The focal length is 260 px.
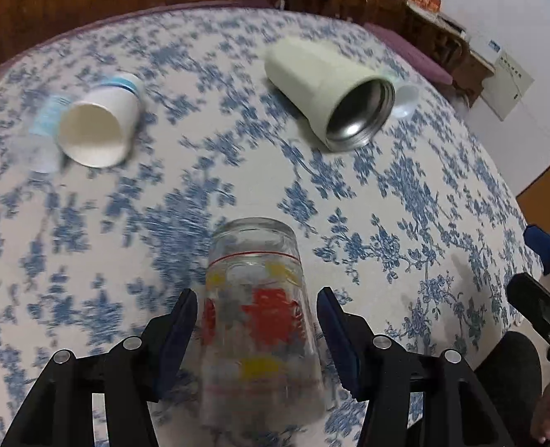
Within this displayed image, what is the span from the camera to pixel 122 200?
0.179 m

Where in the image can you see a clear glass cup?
(258, 315)

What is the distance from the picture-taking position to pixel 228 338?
0.101 metres

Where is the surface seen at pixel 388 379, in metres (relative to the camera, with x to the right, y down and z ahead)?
(0.034, 0.046, 0.060)

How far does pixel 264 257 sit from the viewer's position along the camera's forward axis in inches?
4.79

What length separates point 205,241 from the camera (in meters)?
0.178

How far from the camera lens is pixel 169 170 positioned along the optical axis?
7.92 inches

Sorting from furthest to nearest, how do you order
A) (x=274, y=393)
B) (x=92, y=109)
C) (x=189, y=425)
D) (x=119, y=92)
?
(x=119, y=92) > (x=92, y=109) > (x=189, y=425) > (x=274, y=393)

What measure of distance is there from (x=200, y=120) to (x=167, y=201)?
0.333ft

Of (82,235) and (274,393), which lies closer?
(274,393)

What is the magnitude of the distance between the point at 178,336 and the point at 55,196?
19.2cm

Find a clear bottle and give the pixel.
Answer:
(42, 133)

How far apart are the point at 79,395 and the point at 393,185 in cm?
28.5

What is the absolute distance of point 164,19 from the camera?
388 millimetres

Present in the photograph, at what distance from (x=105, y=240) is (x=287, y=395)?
0.164m

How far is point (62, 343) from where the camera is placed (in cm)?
11.7

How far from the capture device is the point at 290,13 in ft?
1.651

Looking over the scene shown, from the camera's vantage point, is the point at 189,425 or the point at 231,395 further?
the point at 189,425

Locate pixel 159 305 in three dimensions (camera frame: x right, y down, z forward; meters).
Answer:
(-0.075, 0.054, 0.150)
